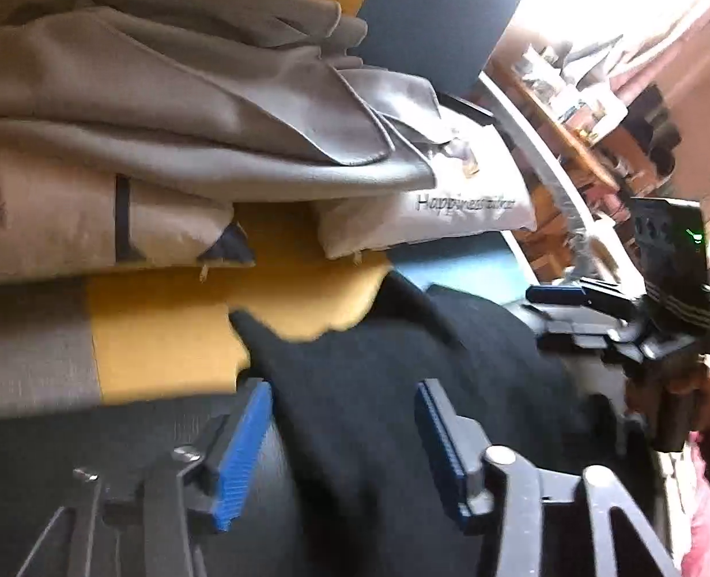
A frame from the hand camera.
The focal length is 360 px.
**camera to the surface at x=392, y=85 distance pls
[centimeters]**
44.8 cm.

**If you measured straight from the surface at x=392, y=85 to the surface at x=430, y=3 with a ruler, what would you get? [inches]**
8.0 in.

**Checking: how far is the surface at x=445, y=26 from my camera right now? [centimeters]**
49.9 cm.

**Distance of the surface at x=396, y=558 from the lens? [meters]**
0.118 m.

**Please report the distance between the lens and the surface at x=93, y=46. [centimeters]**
19.0 cm.

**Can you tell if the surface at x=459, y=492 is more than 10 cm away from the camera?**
No.

